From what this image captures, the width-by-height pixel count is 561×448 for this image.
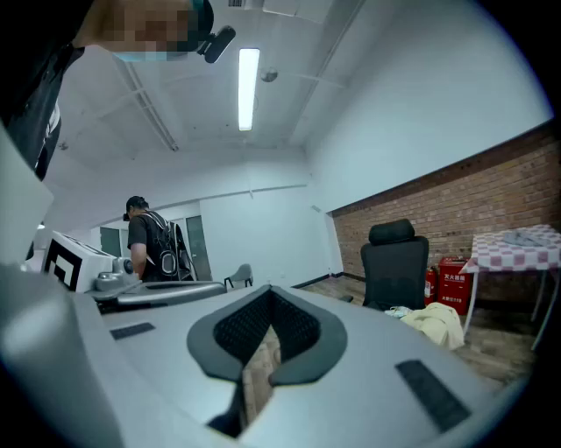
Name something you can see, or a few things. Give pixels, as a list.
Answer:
- person (149, 245)
- yellow garment (436, 322)

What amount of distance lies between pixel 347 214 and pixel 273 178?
155.4 cm

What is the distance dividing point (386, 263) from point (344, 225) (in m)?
1.65

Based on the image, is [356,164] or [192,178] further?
[192,178]

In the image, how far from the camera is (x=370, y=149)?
1.33 meters

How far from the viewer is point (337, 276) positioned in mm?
2476

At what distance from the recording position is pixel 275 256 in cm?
238.2

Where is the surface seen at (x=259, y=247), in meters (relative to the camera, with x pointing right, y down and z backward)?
(-0.226, 0.433, -2.347)

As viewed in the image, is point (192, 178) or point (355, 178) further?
point (192, 178)

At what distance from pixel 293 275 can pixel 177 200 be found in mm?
2593

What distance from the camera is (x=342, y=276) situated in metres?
2.45

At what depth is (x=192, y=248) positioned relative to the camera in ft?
11.56

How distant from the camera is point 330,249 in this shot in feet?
8.37

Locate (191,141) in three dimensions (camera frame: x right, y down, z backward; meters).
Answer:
(-1.655, -1.683, -2.211)

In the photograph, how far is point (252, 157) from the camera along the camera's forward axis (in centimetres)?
251.7

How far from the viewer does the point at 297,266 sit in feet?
8.04

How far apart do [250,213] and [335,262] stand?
1.97 m

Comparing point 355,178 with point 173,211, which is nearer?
point 355,178
